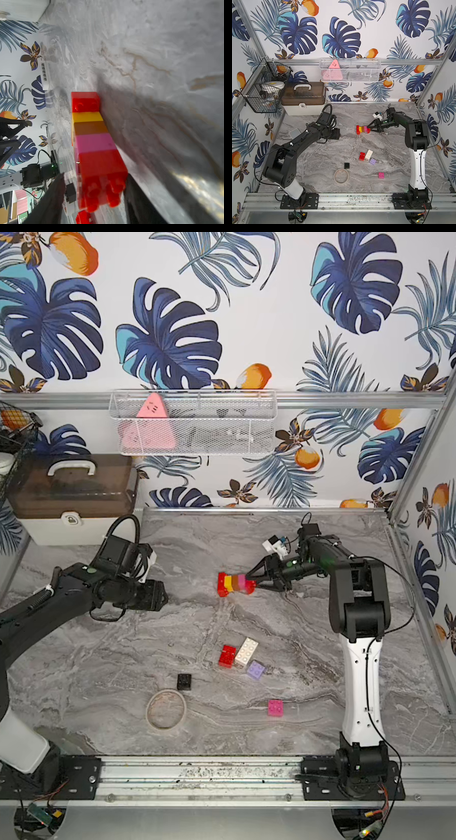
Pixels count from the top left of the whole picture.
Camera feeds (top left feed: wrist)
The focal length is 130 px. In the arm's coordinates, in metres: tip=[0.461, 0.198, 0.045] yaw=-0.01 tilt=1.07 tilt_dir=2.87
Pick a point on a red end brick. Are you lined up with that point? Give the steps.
Red end brick: at (101, 171)
Where the gripper would land if lowered vertically: (132, 164)
Gap right in the picture ≈ 0.010 m (as if seen from straight overhead; perspective puts the point's pixel left of the landing spot)
Gap up in the picture ≈ 0.016 m (as if seen from straight overhead; perspective puts the point's pixel below the landing spot)
Picture right, in the arm's axes = (cos(yaw), sin(yaw)) = (cos(-0.01), sin(-0.01)) = (1.000, -0.010)
Picture up, in the arm's axes = (-sin(yaw), cos(yaw)) = (0.010, 1.000)
Move = gap right × picture right + gap up × picture up = 0.010 × (1.000, -0.010) + 0.016 × (0.010, 1.000) = (0.010, 0.016) m
Target = tip + move = (0.461, 0.198) + (0.010, 0.016) = (0.471, 0.214) m
Length of the move = √(0.010² + 0.016²) = 0.019 m
Lined up (within 0.02 m)? 0.019 < 0.02, so yes
